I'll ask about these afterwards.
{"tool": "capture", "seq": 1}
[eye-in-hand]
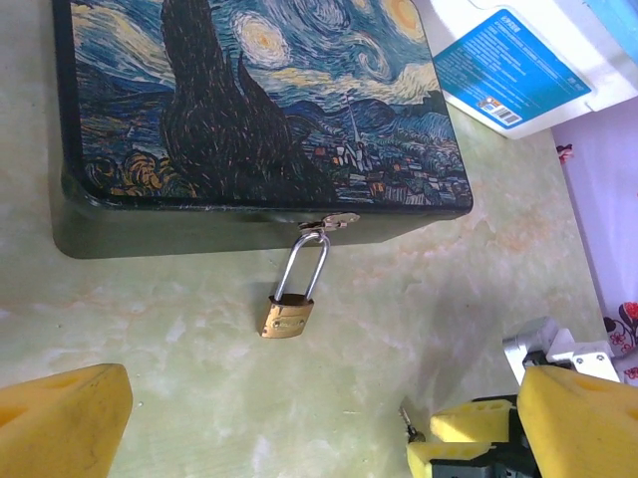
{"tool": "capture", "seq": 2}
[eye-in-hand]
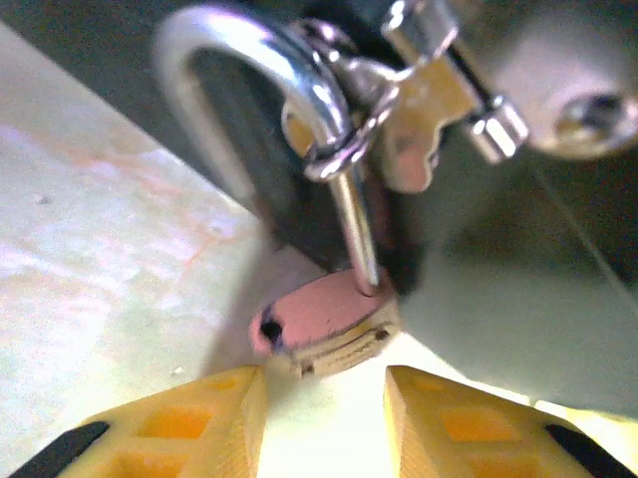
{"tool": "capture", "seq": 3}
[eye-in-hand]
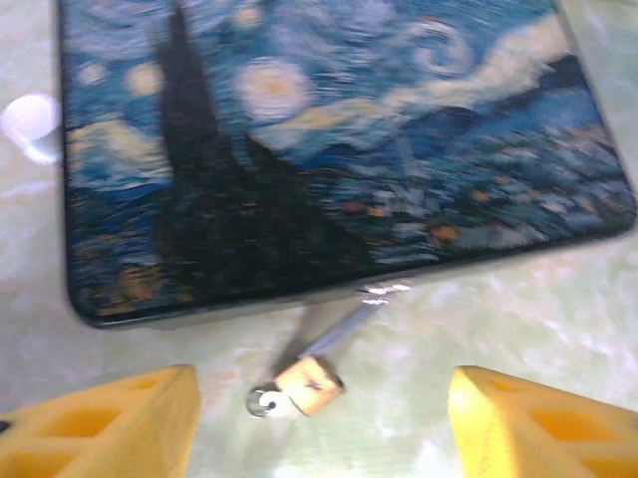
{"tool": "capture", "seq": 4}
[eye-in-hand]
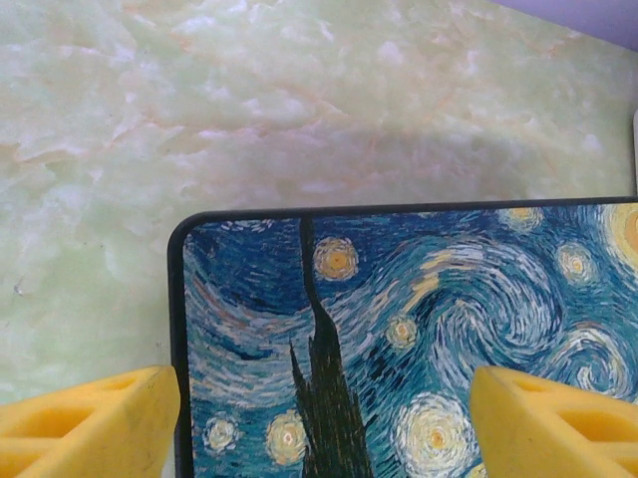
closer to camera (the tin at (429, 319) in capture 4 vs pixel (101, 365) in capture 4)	the tin at (429, 319) in capture 4
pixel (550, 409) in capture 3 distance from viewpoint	7.0 cm
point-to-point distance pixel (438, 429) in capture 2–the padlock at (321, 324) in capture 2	3.1 cm
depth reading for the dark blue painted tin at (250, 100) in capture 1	18.0 cm
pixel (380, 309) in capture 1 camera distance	31.2 cm
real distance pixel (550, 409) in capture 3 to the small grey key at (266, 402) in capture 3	17.3 cm
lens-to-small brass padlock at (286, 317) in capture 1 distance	23.7 cm
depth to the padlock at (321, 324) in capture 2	8.3 cm
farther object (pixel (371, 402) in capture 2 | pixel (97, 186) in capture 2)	pixel (371, 402) in capture 2
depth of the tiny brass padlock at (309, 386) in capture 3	20.3 cm
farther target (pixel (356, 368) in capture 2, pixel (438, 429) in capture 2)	pixel (356, 368) in capture 2
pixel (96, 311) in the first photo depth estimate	19.5 cm
